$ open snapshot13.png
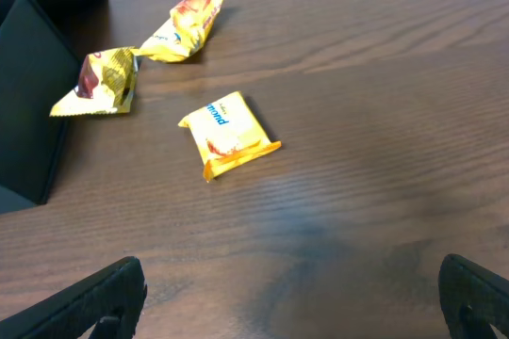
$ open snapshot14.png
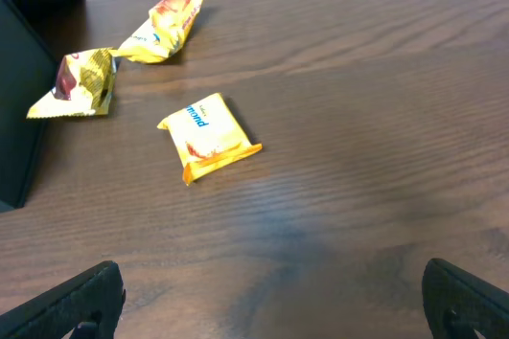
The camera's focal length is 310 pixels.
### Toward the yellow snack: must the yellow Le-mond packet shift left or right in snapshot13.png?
left

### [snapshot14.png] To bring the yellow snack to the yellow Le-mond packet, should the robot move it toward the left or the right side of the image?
right

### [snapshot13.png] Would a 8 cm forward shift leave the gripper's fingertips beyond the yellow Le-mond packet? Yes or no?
no

